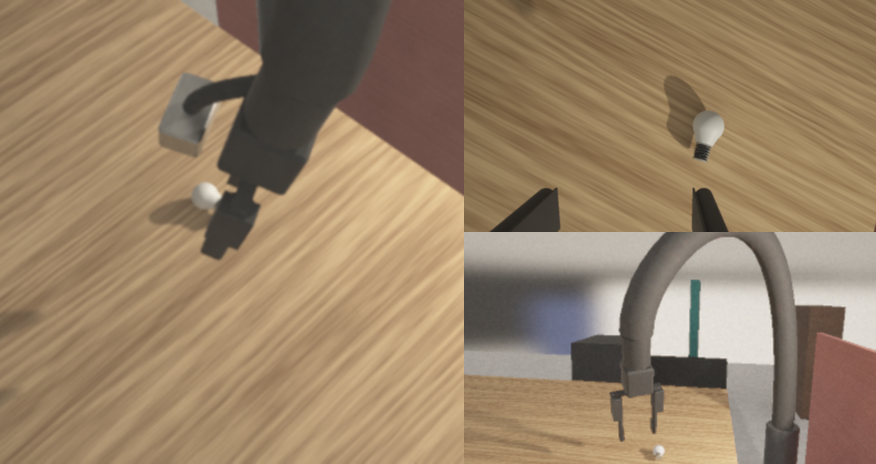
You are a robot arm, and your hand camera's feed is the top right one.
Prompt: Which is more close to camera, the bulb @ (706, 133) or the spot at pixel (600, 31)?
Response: bulb @ (706, 133)

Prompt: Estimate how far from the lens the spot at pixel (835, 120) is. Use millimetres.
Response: 212

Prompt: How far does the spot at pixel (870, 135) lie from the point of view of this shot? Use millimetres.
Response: 213

